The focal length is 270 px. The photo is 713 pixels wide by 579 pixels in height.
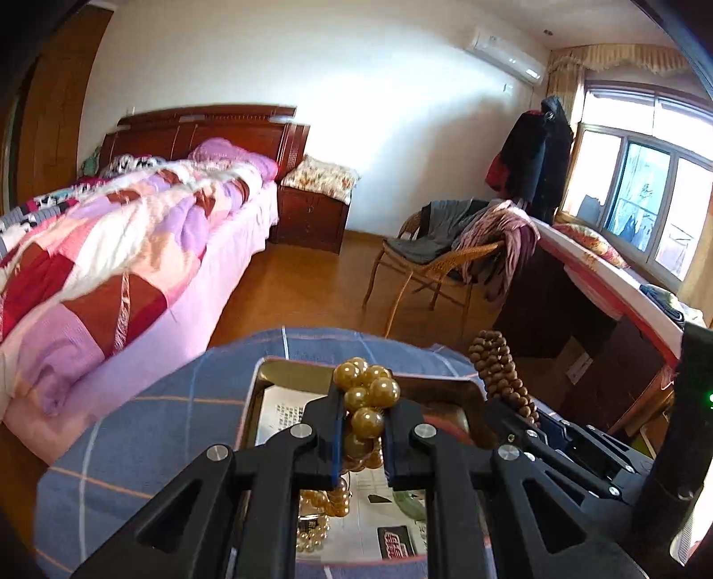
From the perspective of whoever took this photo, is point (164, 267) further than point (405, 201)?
No

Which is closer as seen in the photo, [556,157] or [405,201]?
[556,157]

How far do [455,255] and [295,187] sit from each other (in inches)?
51.69

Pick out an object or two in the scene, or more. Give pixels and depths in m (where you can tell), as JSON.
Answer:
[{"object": "tin", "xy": [446, 385], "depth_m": 0.237}, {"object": "golden bead strand", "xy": [368, 392]}]

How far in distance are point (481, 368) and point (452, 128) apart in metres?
2.508

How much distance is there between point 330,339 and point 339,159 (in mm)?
2133

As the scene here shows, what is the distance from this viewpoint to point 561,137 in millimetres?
1362

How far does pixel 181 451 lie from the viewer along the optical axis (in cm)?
15.4

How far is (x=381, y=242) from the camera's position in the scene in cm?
246.6

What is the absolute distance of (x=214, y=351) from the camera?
261mm

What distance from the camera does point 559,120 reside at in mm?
1358

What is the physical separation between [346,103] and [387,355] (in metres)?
2.239

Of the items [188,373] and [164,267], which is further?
[164,267]

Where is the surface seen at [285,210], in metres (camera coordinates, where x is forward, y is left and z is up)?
(1.857, 0.536, 0.700)

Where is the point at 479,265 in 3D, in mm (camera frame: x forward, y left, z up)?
(1064, -503, 174)

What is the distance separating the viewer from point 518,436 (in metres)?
0.116

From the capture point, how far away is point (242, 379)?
23.0cm

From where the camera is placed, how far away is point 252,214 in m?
1.246
